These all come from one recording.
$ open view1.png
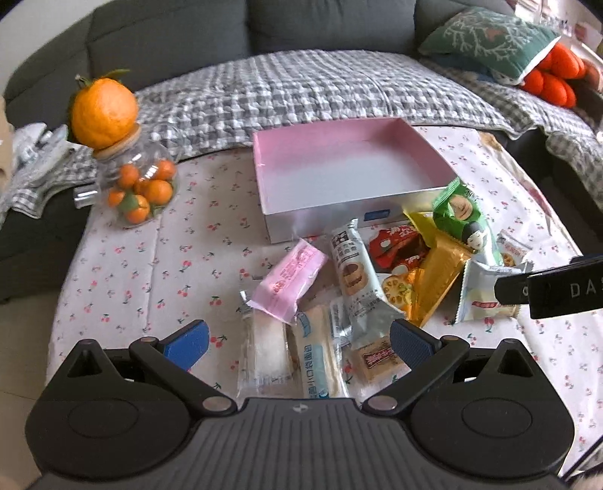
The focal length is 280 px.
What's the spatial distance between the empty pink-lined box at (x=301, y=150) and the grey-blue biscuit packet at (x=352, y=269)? 26.3 centimetres
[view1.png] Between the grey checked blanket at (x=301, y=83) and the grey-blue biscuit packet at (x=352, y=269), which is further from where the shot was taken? the grey checked blanket
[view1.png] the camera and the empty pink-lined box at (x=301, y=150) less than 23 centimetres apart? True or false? false
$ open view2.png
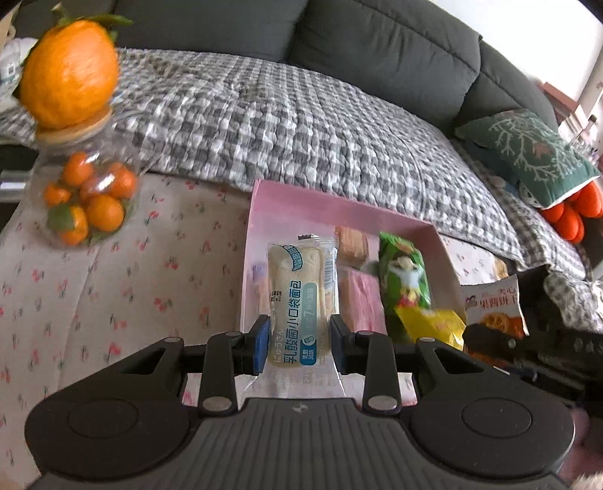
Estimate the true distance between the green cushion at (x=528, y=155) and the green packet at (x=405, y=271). 62.6 centimetres
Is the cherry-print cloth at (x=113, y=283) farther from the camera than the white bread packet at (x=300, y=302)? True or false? true
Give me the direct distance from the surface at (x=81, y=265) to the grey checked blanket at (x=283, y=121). 29.7 centimetres
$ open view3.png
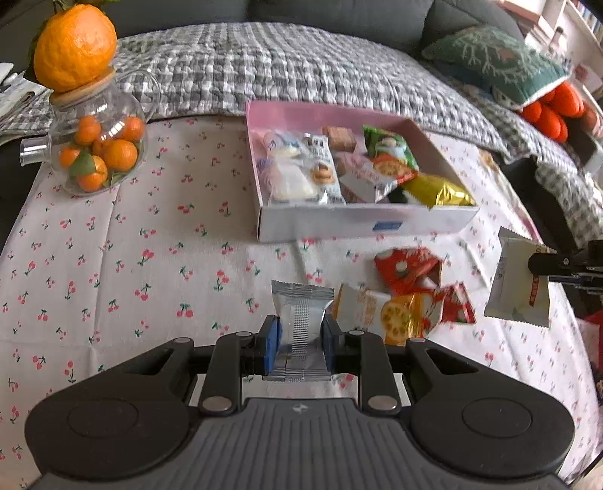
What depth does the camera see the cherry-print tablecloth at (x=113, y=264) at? 21.6 centimetres
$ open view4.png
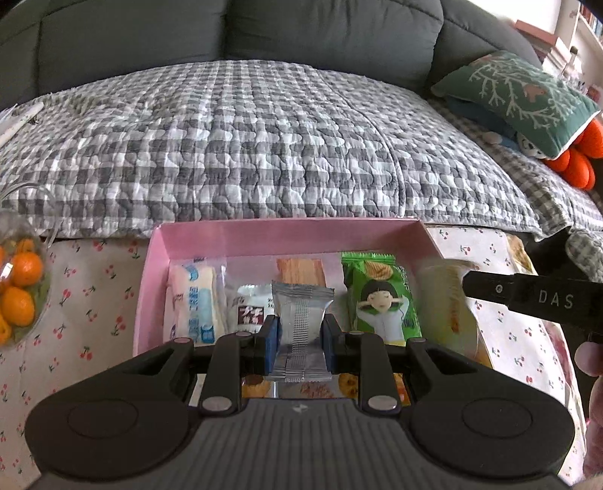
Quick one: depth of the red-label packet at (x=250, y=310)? 18.9 centimetres
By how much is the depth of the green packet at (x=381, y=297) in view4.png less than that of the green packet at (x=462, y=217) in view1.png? 4.3 centimetres
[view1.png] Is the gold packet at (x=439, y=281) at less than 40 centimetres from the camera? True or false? true
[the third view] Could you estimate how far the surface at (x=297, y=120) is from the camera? 34.6 centimetres
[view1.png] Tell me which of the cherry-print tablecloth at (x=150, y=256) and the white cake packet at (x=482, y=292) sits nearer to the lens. the white cake packet
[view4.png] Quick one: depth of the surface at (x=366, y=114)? 38.3 centimetres
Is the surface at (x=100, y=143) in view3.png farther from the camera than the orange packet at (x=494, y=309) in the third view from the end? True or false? true
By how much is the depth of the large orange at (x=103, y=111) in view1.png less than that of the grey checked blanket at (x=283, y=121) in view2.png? 9.9 centimetres
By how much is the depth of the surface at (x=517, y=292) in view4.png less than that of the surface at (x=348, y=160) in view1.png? 31.1 centimetres
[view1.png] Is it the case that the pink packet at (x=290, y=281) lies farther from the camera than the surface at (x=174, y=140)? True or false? false
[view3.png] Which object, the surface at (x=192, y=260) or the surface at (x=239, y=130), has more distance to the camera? the surface at (x=239, y=130)
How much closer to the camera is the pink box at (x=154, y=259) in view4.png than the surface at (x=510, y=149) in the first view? 29.4 centimetres
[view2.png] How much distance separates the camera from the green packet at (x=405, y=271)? 27.4 centimetres
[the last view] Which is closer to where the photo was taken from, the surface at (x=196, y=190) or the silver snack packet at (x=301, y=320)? the silver snack packet at (x=301, y=320)
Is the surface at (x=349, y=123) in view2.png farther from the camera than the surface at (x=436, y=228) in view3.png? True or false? true
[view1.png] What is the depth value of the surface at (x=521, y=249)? 25.3 centimetres
